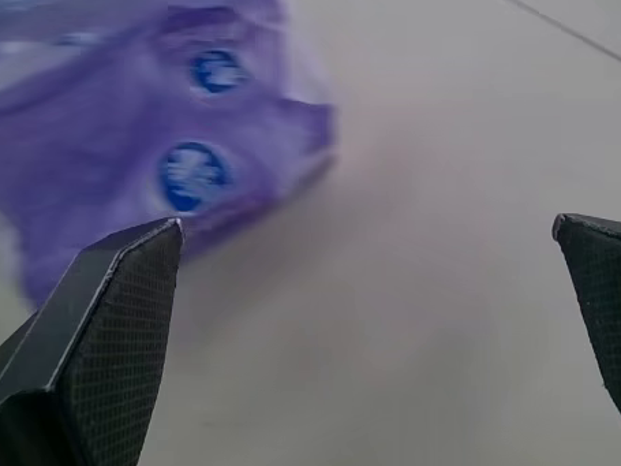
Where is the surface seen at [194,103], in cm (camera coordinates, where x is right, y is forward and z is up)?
(-4.2, 19.6, 4.8)

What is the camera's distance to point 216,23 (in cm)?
20.4

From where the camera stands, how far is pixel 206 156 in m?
0.19

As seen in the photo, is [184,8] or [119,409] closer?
[119,409]

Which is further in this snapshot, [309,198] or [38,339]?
[309,198]

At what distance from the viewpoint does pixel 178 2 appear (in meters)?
0.20

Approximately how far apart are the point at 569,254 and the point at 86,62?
0.531 feet

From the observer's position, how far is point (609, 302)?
87 millimetres

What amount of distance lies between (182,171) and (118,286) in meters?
0.12

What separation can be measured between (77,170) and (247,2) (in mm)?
93

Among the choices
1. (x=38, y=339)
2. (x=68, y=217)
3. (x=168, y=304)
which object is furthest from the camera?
(x=68, y=217)

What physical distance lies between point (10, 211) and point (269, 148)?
0.296 feet

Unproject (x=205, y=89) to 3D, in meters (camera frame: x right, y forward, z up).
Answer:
(-0.039, 0.198, 0.053)

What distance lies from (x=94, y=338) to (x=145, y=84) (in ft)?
0.48

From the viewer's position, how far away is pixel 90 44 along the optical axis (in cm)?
18.4

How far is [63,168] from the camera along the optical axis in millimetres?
175

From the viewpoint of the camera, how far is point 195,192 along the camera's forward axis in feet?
0.61

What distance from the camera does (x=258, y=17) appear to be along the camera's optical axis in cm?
21.0

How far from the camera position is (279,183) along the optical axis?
0.672 feet

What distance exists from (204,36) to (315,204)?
7.9cm

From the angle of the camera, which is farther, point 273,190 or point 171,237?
point 273,190

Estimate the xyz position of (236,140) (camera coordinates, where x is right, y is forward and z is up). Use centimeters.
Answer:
(-2.7, 19.8, 3.4)

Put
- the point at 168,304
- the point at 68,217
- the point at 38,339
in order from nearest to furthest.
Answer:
1. the point at 38,339
2. the point at 168,304
3. the point at 68,217
